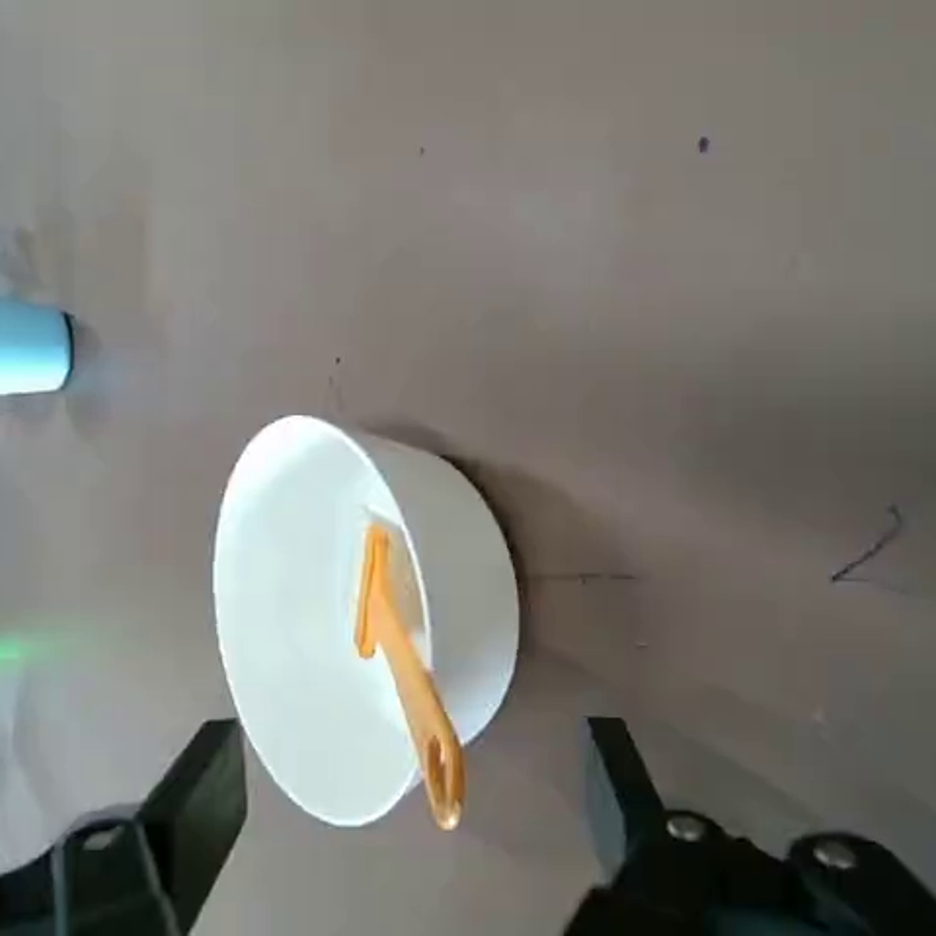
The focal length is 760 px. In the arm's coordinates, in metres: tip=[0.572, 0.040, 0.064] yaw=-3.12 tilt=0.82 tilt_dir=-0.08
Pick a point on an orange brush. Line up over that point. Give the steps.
Orange brush: pixel (408, 673)
Where the gripper would land: (611, 668)
Error right in the image ~ -0.028 m
Error up in the image ~ 0.003 m
Image right, in the arm's axes = (cos(yaw), sin(yaw)) = (cos(-3.12), sin(-3.12)) = (-1.000, -0.022)
Image up, in the arm's axes = (-sin(yaw), cos(yaw)) = (0.022, -1.000)
Move = error right * image right + error up * image up = -0.028 * (-1.000, -0.022) + 0.003 * (0.022, -1.000) = (0.028, -0.002) m
New position = tip + move = (0.572, 0.040) + (0.028, -0.002) = (0.600, 0.038) m
Length of the move = sqrt(0.028**2 + (-0.002)**2) = 0.028 m
Already lined up (within 0.02 m)? 0.028 >= 0.02, so no
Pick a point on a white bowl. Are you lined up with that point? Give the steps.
White bowl: pixel (303, 642)
Where the gripper would land: (611, 668)
Error right in the image ~ -0.118 m
Error up in the image ~ -0.012 m, after correcting for the viewing angle (in raw pixels, the point is above the landing spot)
Image right, in the arm's axes = (cos(yaw), sin(yaw)) = (cos(-3.12), sin(-3.12)) = (-1.000, -0.022)
Image up, in the arm's axes = (-sin(yaw), cos(yaw)) = (0.022, -1.000)
Move = error right * image right + error up * image up = -0.118 * (-1.000, -0.022) + (-0.012) * (0.022, -1.000) = (0.118, 0.015) m
New position = tip + move = (0.572, 0.040) + (0.118, 0.015) = (0.690, 0.055) m
Length of the move = sqrt(0.118**2 + 0.015**2) = 0.119 m
Lined up (within 0.02 m)? 0.119 >= 0.02, so no
